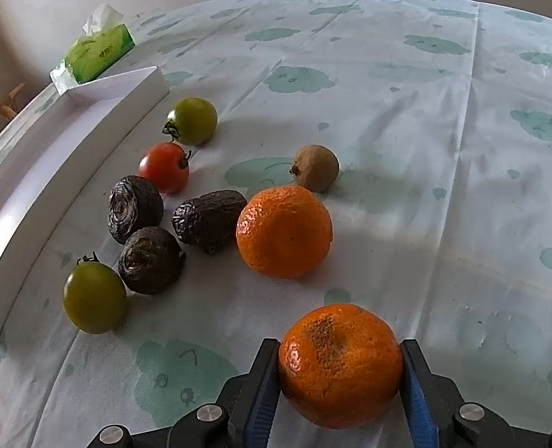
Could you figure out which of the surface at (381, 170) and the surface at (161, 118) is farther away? the surface at (161, 118)
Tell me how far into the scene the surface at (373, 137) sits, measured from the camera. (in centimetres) about 19.6 cm
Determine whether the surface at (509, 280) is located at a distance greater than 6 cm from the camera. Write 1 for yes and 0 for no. 1
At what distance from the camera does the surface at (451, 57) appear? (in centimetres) about 24.7 cm
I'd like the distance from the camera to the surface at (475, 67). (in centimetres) about 23.1 cm
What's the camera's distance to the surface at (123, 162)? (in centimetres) about 25.7 cm
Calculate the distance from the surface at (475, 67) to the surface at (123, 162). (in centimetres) about 30.3 cm
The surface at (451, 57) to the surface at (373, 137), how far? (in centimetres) about 14.5 cm
